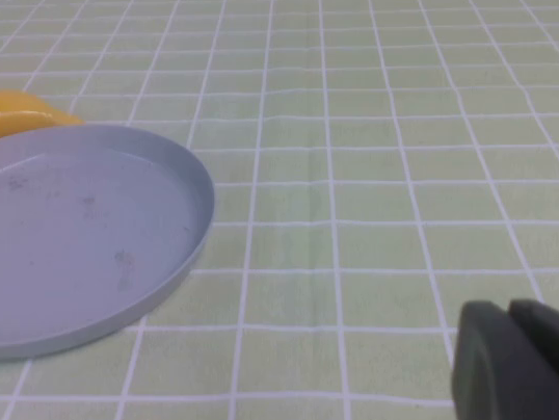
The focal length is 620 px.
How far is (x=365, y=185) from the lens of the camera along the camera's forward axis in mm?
398

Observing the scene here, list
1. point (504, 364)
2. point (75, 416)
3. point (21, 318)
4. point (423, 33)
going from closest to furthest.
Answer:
point (504, 364)
point (75, 416)
point (21, 318)
point (423, 33)

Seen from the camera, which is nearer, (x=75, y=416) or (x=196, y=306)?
(x=75, y=416)

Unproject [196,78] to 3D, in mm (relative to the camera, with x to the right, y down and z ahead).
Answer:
(-70, -112, 533)

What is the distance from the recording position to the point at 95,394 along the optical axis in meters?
0.272

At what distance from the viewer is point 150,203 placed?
38.0 centimetres

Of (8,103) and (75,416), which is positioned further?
(8,103)

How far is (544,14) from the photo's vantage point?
2.049ft

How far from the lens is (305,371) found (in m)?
0.284

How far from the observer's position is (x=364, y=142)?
440 millimetres

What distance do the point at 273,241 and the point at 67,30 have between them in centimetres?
40.0

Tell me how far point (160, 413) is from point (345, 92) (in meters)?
0.314

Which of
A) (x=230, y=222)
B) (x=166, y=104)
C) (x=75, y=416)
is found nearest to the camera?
(x=75, y=416)

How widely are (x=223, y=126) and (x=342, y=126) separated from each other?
0.087 meters

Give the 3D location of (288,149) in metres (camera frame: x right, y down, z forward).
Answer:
(0.006, -0.042, 0.433)

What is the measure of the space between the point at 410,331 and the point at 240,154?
0.181m

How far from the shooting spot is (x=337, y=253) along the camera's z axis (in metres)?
0.348

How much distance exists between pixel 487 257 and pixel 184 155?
0.630 ft

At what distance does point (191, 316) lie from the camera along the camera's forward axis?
0.309 meters

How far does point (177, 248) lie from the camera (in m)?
0.347

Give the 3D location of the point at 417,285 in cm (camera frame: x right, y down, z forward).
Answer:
(7.2, 4.0, 33.0)

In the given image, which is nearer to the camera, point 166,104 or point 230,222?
point 230,222

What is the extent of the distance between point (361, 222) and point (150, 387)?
158mm
